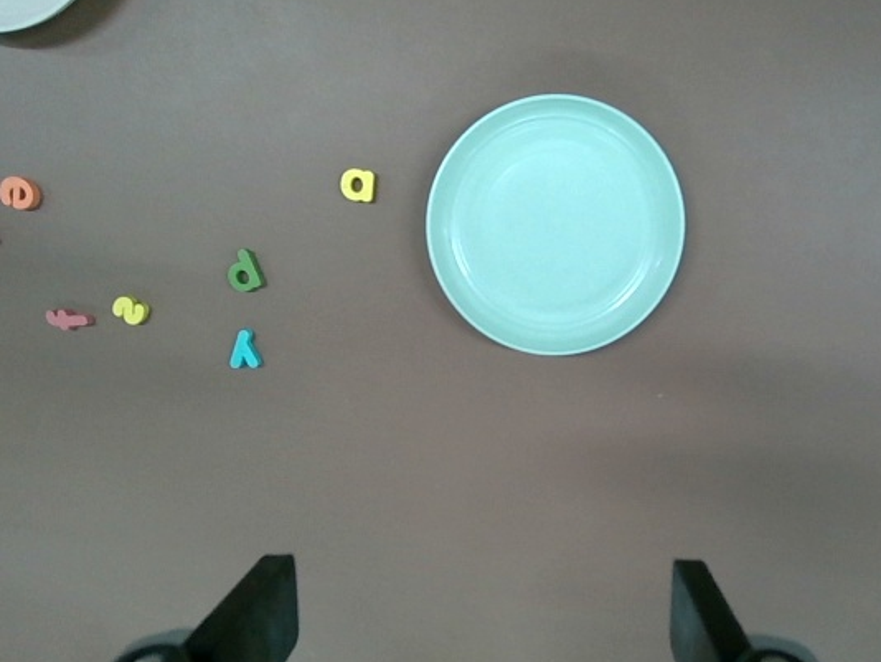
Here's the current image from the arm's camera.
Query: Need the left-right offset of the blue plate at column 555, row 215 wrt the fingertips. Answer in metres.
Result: 0.032 m right
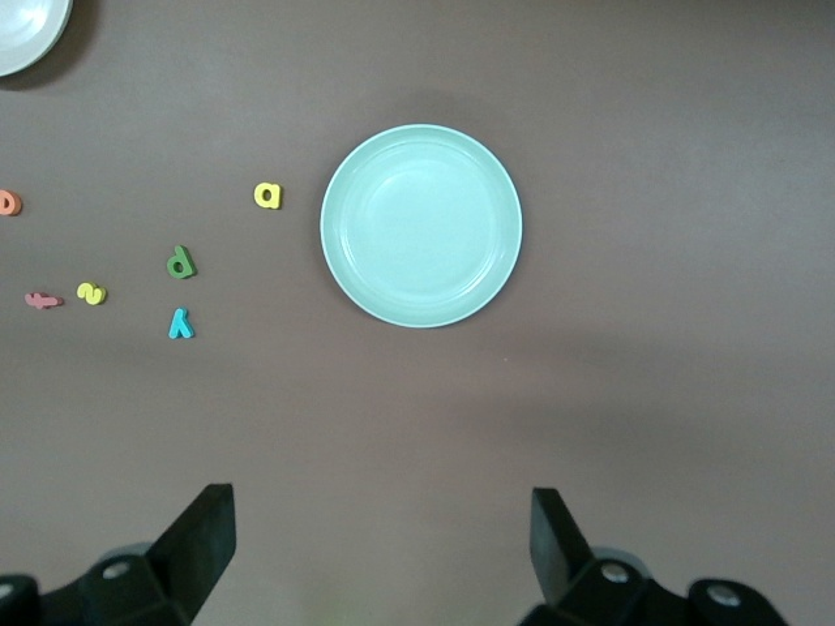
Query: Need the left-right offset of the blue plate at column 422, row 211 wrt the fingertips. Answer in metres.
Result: 0.015 m right
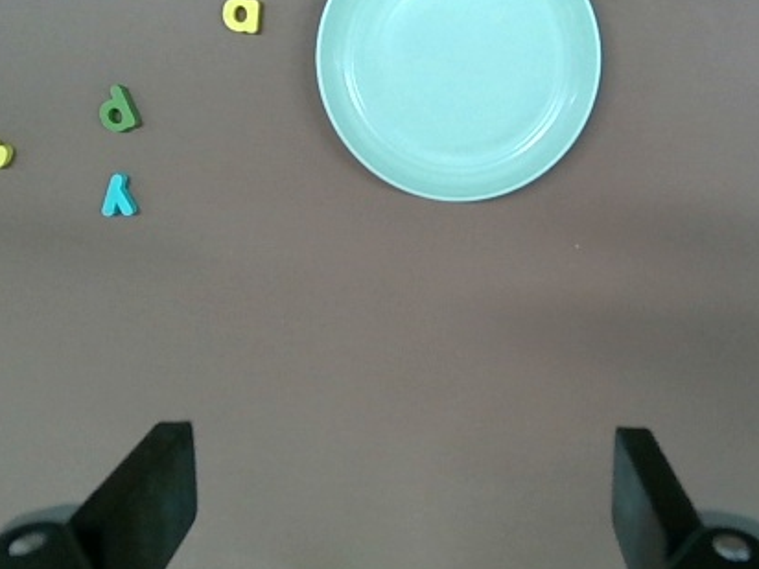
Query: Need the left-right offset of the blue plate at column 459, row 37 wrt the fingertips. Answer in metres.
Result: 0.015 m right
